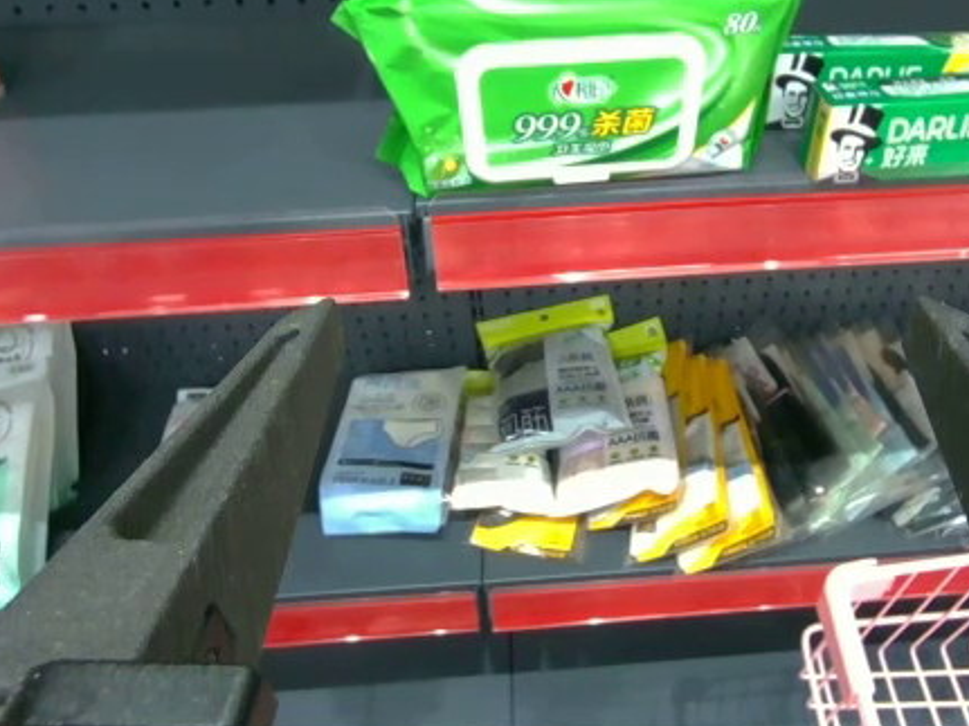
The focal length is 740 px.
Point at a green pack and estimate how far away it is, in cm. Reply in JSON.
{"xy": [574, 61], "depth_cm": 32.6}
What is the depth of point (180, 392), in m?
0.816
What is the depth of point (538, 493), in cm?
69.0
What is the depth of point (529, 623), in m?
0.668
